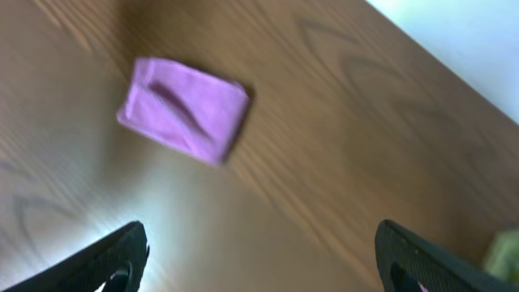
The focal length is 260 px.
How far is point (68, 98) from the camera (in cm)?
37.6
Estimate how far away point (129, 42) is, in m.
0.391
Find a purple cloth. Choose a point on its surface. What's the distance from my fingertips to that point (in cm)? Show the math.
Where the fingertips would meet: at (256, 241), depth ≈ 9.5 cm
Purple cloth: at (184, 106), depth ≈ 35.7 cm
Ahead = object depth − fingertip depth = 35.7 − 9.5 = 26.2 cm
Right of the fingertips ≈ -9.8 cm
Down from the fingertips ≈ -8.6 cm
Total distance = √(ahead² + right² + down²) = √(26.2² + (-9.8)² + (-8.6)²) = 29.3 cm
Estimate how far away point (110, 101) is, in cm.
38.0
